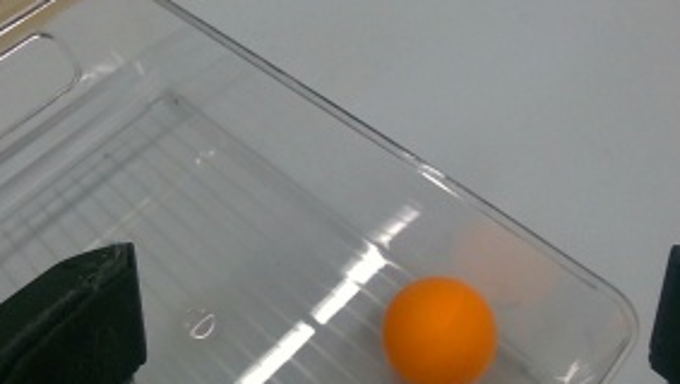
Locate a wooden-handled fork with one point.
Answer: I'd need a view that shows the wooden-handled fork, and this one doesn't.
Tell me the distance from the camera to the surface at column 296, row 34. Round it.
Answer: I'd estimate 0.33 m.
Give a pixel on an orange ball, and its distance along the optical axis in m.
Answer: column 440, row 332, 0.17 m
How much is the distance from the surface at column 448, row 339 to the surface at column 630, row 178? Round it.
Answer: Best guess: 0.14 m.
